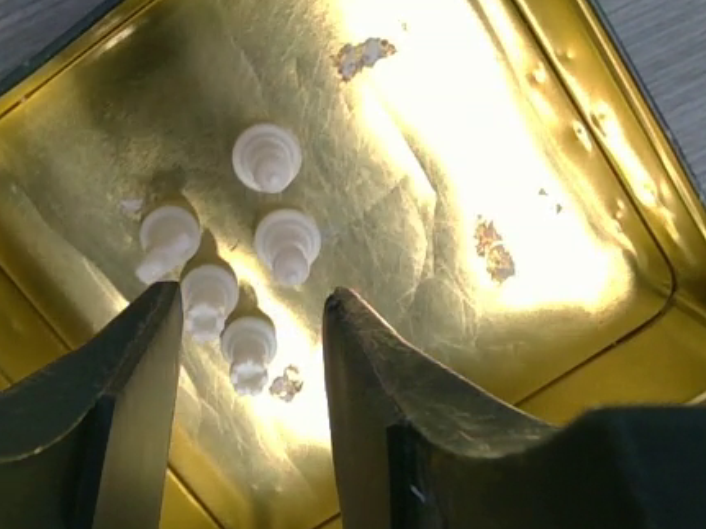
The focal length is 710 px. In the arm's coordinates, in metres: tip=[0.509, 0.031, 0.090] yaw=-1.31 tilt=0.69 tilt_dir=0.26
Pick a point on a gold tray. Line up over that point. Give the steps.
Gold tray: pixel (374, 17)
Spot straight below the gripper: (251, 236)
Error right in the image ≈ 0.035 m
Error up in the image ≈ 0.063 m
Image right, in the arm's axes = (cos(yaw), sin(yaw)) = (cos(-1.31), sin(-1.31)) = (0.258, -0.966)
Image up, in the arm's axes = (-sin(yaw), cos(yaw)) = (0.966, 0.258)
Move = error right × image right + error up × image up = 0.035 × (0.258, -0.966) + 0.063 × (0.966, 0.258) = (0.070, -0.018) m
New position = tip + move = (0.509, 0.031) + (0.070, -0.018) = (0.579, 0.013) m
Distance to move = √(0.070² + (-0.018)²) = 0.072 m
Already lined up (within 0.02 m)? 0.072 ≥ 0.02, so no
